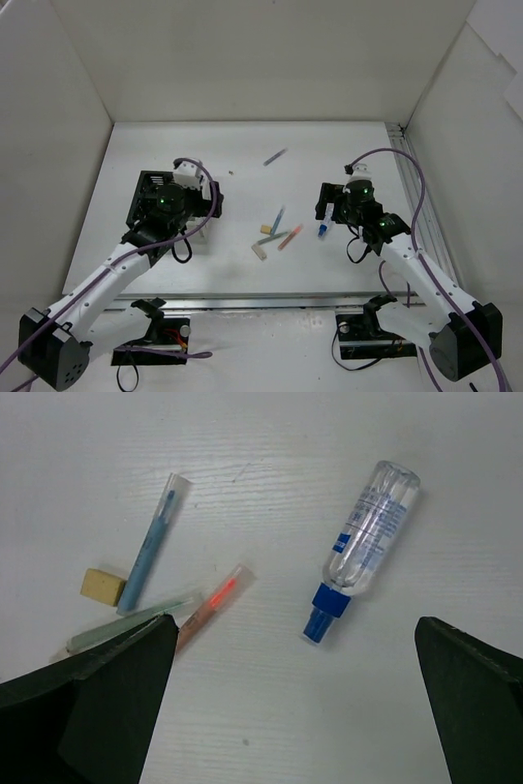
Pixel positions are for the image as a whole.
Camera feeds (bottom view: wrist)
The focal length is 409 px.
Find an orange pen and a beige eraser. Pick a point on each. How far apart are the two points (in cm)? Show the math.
Orange pen: pixel (215, 602), depth ~ 30.6 cm
Beige eraser: pixel (103, 586), depth ~ 31.9 cm
Gap in the image plane ~ 9.1 cm
Depth gap = 31.9 - 30.6 = 1.3 cm
Distance = sqrt(gap in the image plane**2 + depth gap**2) = sqrt(9.1**2 + 1.3**2) = 9.2 cm
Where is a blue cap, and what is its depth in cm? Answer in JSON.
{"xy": [331, 601], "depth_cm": 26.8}
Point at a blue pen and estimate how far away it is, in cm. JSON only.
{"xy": [154, 543], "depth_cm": 31.7}
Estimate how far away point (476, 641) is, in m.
0.112
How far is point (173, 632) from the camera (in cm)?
15.0
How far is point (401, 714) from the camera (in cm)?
27.7
